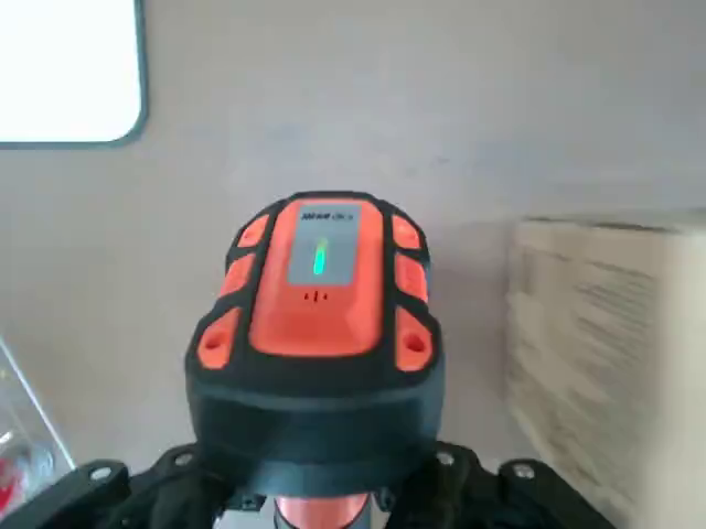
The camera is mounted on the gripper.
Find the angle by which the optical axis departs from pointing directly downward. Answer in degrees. 9
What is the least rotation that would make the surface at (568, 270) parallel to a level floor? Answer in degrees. 89
